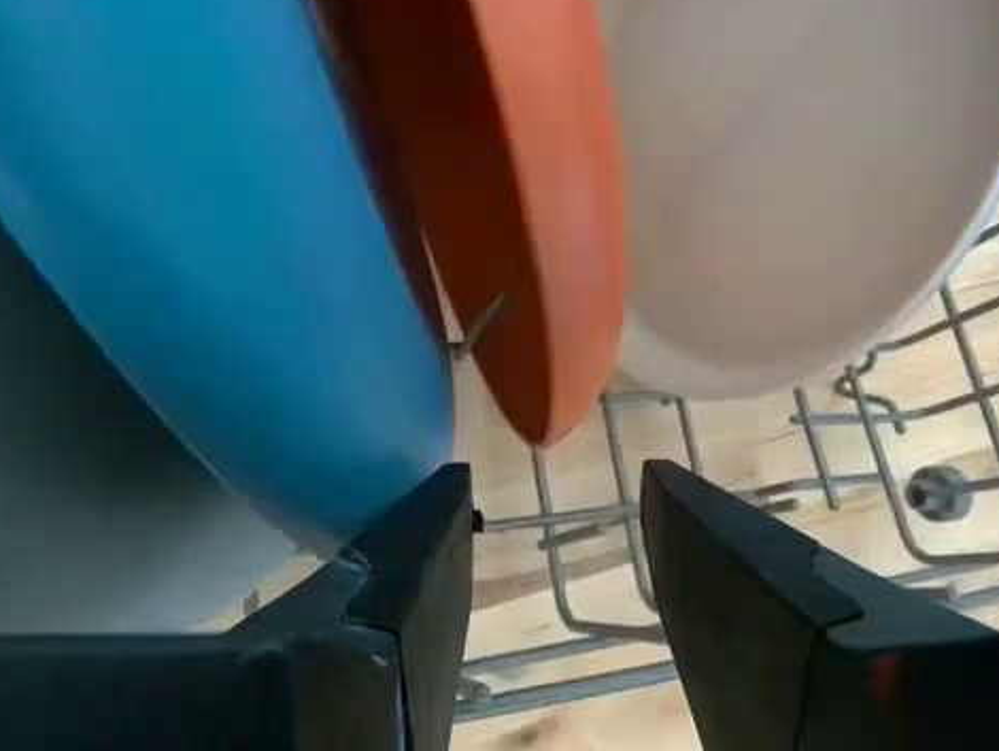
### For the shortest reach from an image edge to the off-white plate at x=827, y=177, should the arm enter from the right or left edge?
Right

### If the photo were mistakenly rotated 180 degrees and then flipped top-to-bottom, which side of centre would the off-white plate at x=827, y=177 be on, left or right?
Left

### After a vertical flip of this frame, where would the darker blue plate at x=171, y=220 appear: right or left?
Left

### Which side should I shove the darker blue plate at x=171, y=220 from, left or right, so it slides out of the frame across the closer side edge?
Right

